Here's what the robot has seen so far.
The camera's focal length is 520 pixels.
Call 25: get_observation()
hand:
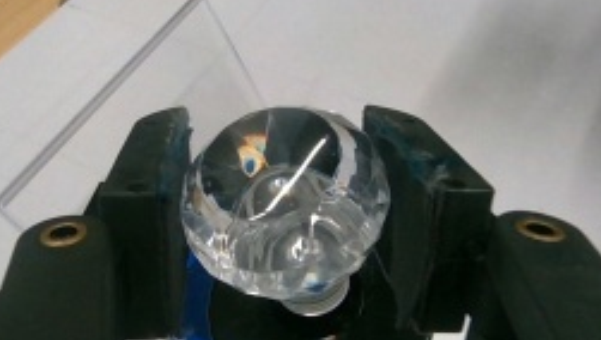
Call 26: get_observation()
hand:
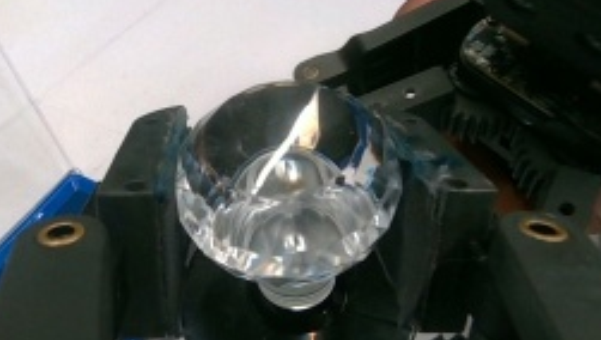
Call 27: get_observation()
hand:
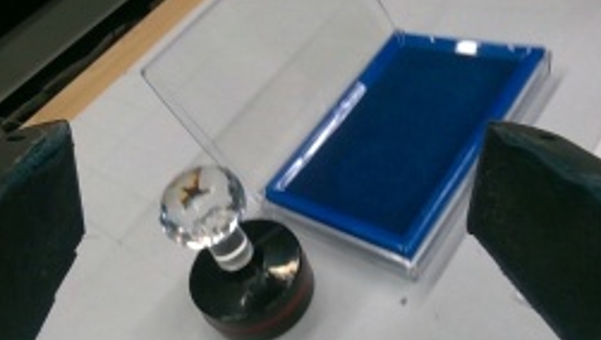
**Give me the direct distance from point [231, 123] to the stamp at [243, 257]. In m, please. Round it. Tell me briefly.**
I'd say 0.08 meters.

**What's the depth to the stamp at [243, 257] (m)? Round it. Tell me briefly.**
The stamp at [243, 257] sits about 0.21 meters away.

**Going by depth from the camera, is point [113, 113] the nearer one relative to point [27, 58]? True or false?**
true

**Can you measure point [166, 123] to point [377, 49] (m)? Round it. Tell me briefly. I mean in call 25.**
I'd say 0.28 meters.

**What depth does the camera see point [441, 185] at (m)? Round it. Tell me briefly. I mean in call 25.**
Looks like 0.08 meters.

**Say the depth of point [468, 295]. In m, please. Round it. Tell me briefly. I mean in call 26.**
Roughly 0.09 meters from the viewpoint.

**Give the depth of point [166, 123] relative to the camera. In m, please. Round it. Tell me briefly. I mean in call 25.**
0.10 meters from the camera.

